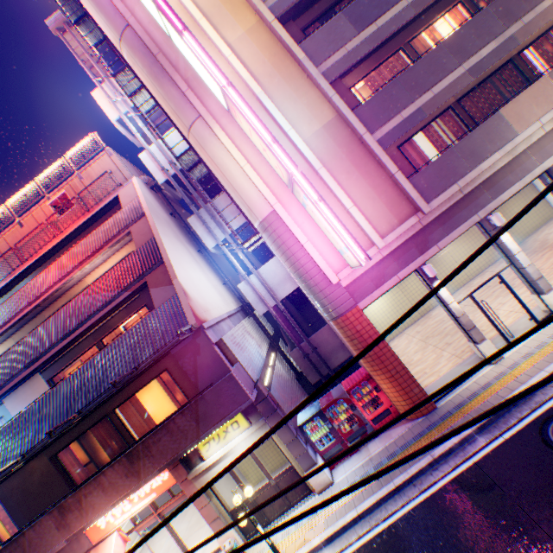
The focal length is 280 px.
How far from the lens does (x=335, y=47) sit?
994cm

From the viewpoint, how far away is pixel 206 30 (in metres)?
10.0

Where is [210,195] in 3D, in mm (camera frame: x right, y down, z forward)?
(-4710, -5757, 19703)

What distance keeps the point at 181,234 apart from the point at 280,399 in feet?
34.6

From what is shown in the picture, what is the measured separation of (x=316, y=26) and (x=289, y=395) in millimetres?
16333

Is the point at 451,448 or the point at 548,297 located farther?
the point at 548,297

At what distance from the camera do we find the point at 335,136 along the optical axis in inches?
395

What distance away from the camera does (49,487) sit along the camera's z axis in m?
10.8

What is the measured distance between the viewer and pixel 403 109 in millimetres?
9773

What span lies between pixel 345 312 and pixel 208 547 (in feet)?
37.0

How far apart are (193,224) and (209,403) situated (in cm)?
973

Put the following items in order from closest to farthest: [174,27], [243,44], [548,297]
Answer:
[174,27], [548,297], [243,44]

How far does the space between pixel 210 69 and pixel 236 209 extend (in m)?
7.18

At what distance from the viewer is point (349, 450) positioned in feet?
7.18

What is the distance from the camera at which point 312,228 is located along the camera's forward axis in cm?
1002

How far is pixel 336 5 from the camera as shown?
11492 mm

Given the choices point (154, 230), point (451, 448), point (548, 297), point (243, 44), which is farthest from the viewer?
point (154, 230)

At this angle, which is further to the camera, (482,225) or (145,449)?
(482,225)

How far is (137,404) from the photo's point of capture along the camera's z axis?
11.1 metres

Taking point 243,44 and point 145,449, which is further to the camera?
point 243,44

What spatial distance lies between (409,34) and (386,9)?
194 cm

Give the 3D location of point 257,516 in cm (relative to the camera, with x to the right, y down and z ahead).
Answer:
(-71, 880, 1015)

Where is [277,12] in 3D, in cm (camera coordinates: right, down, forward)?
(5, -961, 1007)
